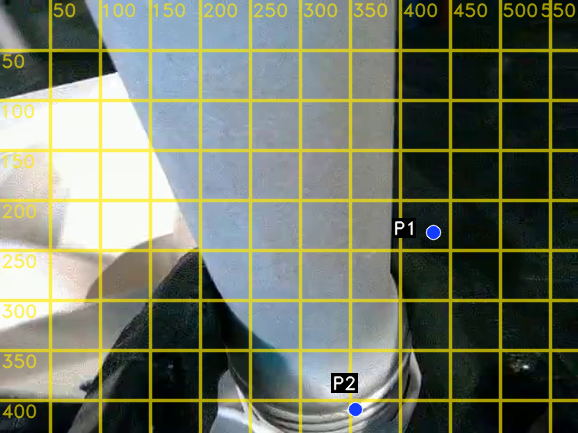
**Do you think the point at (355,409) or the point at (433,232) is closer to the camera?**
the point at (355,409)

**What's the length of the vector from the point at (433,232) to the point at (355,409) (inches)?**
about 7 inches

